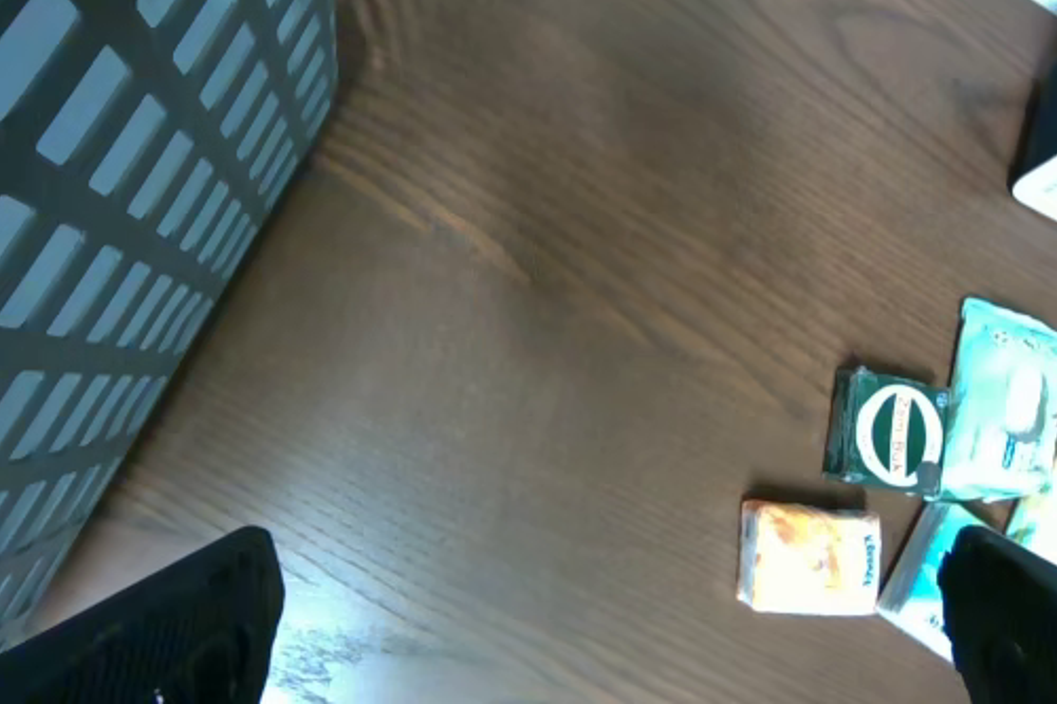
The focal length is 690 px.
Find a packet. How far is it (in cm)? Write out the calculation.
Location: (1020, 358)
Opposite edges: (1007, 497), (1032, 319)
Apparent span = √((1032 − 1007)² + (497 − 319)²) = 180 px
Actual span ≈ 11.0 cm
Distance from the camera = focal length × actual span ÷ apparent span = 690 × 11.0 ÷ 180 = 42.2 cm
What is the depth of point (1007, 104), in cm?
46.3
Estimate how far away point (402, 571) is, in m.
0.34
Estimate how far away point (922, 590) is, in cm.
37.0
